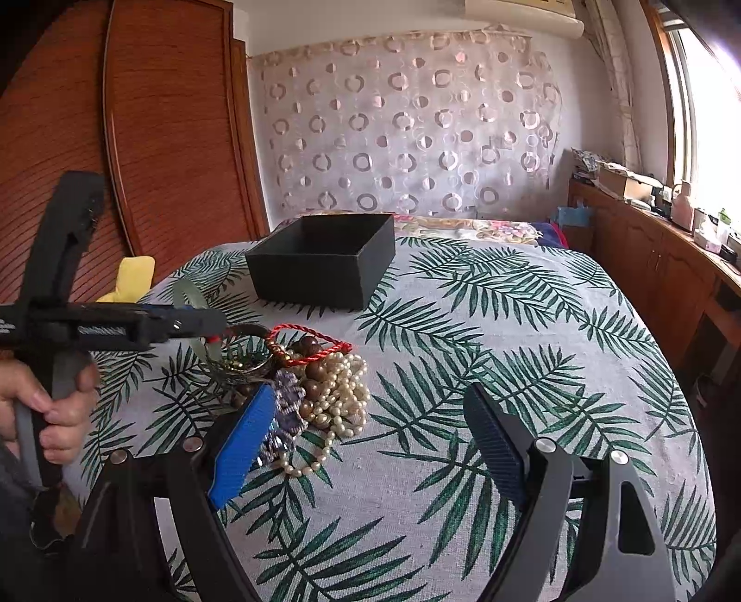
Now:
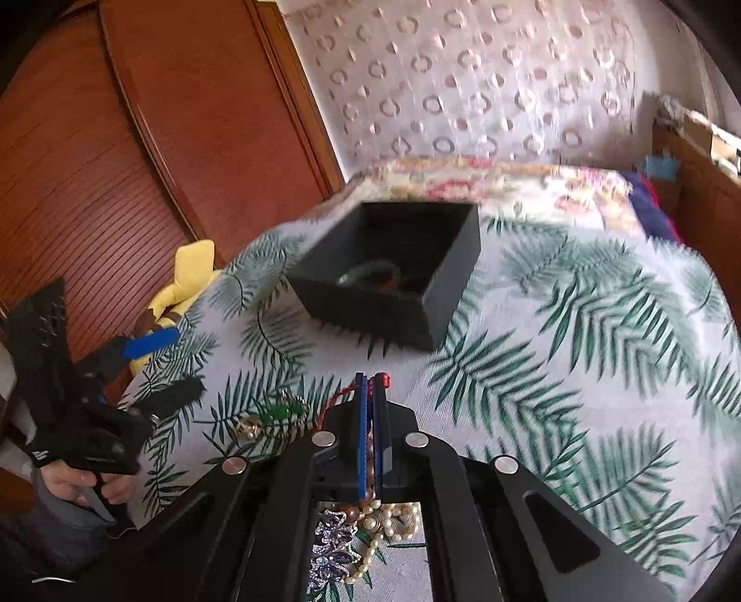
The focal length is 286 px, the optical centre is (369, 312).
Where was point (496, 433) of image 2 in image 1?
[416, 353]
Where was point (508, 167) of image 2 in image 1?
[425, 220]
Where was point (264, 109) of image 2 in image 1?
[213, 146]
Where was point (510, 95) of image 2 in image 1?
[435, 156]
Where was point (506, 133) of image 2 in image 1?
[427, 191]
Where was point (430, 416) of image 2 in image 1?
[361, 347]
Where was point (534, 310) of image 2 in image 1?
[438, 286]
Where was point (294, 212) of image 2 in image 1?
hidden
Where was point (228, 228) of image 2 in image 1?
[163, 256]
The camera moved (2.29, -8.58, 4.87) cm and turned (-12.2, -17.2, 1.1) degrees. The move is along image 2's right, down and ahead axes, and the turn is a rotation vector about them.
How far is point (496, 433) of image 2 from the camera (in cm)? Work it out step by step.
Same point in image 1: (416, 353)
Lens distortion: too large to triangulate
Estimated depth ≈ 14.7 cm
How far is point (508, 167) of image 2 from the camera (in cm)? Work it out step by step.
Same point in image 1: (425, 220)
Lens distortion: too large to triangulate
Estimated depth ≈ 107.2 cm
